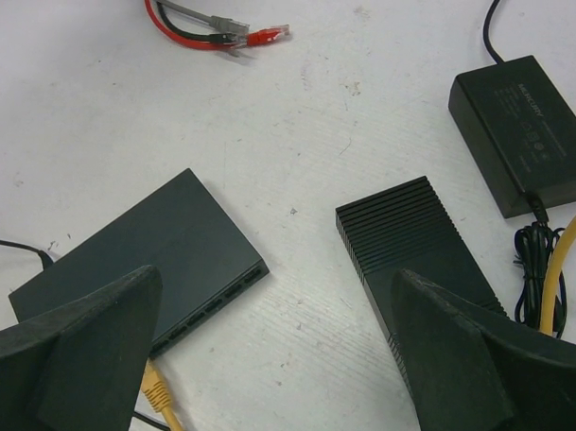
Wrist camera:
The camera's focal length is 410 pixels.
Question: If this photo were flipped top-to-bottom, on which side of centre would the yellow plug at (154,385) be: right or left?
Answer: Left.

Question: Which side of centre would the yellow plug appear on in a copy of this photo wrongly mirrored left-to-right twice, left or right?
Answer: Left.

